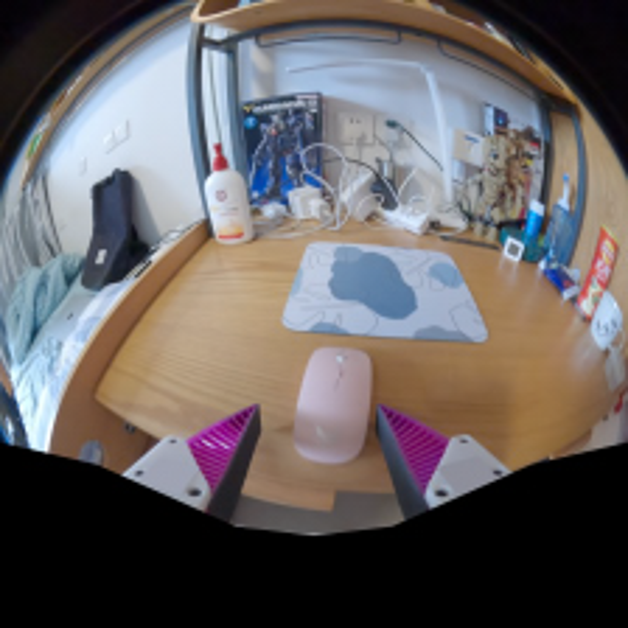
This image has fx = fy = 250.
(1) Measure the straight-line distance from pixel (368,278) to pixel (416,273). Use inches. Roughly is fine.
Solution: About 4 in apart.
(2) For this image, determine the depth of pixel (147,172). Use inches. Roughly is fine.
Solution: It's 25 in away.
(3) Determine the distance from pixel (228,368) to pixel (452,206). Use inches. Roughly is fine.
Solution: About 27 in, straight-line.
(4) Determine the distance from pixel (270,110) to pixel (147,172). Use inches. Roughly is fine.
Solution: Approximately 22 in.
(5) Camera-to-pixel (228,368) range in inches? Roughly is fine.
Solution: I'd estimate 11 in.
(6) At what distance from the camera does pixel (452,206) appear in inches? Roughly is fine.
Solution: It's 23 in away.
